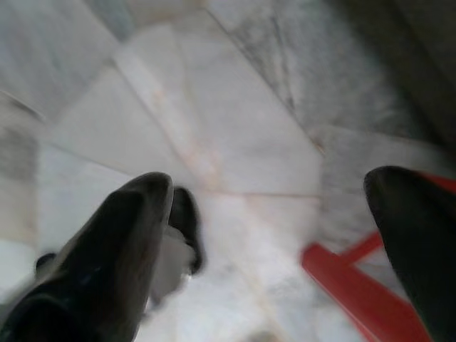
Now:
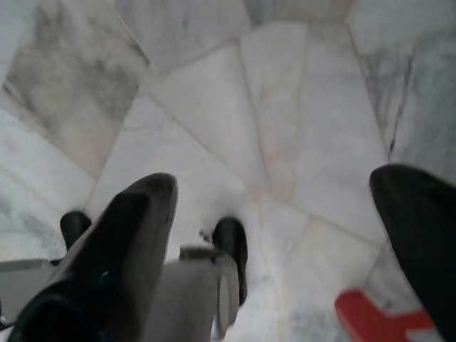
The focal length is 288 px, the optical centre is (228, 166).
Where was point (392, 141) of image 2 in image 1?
[290, 98]
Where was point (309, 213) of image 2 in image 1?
[243, 192]
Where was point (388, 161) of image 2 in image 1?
[293, 116]
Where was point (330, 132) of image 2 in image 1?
[231, 112]
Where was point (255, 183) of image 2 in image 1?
[183, 186]
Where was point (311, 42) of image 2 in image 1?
[179, 37]
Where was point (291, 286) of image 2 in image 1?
[255, 265]
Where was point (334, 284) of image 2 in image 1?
[292, 246]
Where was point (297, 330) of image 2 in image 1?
[277, 301]
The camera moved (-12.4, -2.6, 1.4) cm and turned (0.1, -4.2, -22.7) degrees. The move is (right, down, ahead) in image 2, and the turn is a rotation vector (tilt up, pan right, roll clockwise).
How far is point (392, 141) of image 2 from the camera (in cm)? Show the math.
In image 1: (290, 98)
Lens distortion: small
Corrected for the turn = (290, 98) rotated by (-0.1, 4.2, 22.7) degrees = (334, 131)
Shift in x = 334 - 392 = -58 px
Pixels from centre = 334 - 228 = 106 px
Depth = (focal length × move right - pixels from centre × move ahead) / shift = (288 × (-12.4) - 106 × 1.4) / (-58) = (-3571.2 - 148.4) / (-58) = -3719.6 / (-58) = 64.1 cm
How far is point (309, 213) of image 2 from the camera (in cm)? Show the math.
In image 1: (243, 192)
Lens distortion: small
Corrected for the turn = (243, 192) rotated by (-0.1, 4.2, 22.7) degrees = (252, 201)
Shift in x = 252 - 309 = -57 px
Pixels from centre = 252 - 228 = 24 px
Depth = (focal length × move right - pixels from centre × move ahead) / shift = (288 × (-12.4) - 24 × 1.4) / (-57) = (-3571.2 - 33.6) / (-57) = -3604.8 / (-57) = 63.2 cm
